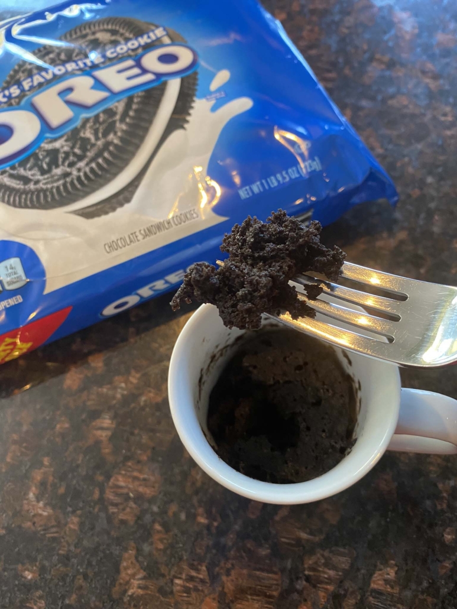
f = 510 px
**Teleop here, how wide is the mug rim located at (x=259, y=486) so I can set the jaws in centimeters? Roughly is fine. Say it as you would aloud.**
Seven centimetres

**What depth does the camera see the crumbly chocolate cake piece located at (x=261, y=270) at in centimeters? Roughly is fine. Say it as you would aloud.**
Fifteen centimetres

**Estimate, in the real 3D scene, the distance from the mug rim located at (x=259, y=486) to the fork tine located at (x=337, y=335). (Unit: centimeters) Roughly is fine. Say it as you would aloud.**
Five centimetres

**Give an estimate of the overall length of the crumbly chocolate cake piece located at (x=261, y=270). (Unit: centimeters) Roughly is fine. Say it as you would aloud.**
Five centimetres

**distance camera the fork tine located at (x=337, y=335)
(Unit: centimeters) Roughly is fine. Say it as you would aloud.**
Sixteen centimetres

